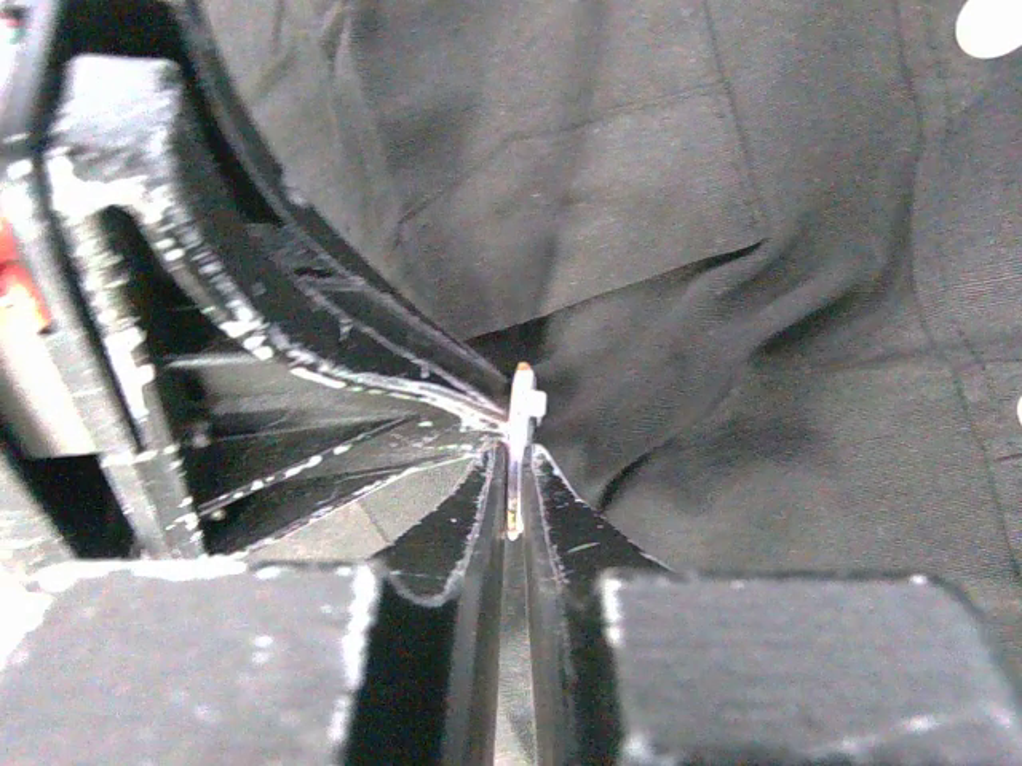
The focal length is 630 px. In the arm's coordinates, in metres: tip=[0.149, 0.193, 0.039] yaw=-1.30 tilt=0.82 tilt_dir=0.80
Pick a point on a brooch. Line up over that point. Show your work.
Brooch: at (524, 401)
Where the gripper would land: (540, 442)
Offset right in the image ≈ 0.002 m
Offset up in the image ≈ 0.013 m
Image right, in the arm's axes = (cos(yaw), sin(yaw)) = (cos(-1.30), sin(-1.30)) = (0.267, -0.964)
Image up, in the arm's axes = (-sin(yaw), cos(yaw)) = (0.964, 0.267)
Move = offset right × image right + offset up × image up = 0.002 × (0.267, -0.964) + 0.013 × (0.964, 0.267) = (0.013, 0.002) m
Goal = tip + move = (0.149, 0.193) + (0.013, 0.002) = (0.162, 0.195) m
Distance to move = √(0.013² + 0.002²) = 0.013 m
Already lined up (within 0.02 m)? 0.013 < 0.02, so yes
